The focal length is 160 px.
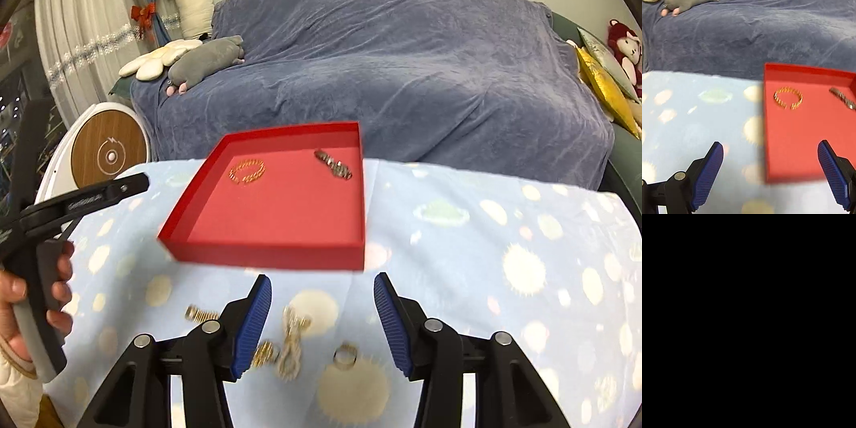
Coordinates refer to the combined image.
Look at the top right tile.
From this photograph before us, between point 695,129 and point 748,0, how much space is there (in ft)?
3.35

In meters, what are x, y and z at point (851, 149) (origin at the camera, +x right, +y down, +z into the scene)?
(0.188, 0.081, 0.238)

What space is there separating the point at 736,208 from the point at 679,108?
22.2cm

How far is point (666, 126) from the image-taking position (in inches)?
10.85

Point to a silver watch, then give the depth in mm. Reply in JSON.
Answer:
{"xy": [843, 98], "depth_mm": 317}

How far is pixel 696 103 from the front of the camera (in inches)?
12.45

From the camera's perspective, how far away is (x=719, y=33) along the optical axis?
74.0cm

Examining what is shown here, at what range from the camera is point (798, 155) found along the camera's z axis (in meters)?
0.24

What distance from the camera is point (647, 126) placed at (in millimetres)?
273

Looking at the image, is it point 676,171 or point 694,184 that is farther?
point 676,171

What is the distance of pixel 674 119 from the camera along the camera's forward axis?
287mm

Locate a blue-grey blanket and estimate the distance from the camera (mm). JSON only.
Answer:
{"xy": [795, 17], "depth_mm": 723}

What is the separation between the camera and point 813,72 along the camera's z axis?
0.33 meters

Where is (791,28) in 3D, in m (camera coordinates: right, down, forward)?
(0.194, -0.382, 0.672)

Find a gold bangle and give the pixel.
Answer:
(788, 97)

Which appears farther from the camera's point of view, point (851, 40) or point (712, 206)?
point (851, 40)

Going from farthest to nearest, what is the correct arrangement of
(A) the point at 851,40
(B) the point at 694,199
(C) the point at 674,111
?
(A) the point at 851,40 → (C) the point at 674,111 → (B) the point at 694,199

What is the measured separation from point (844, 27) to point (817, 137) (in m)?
0.80

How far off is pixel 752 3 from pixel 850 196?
3.740 ft

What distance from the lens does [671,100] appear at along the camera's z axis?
32.3 centimetres
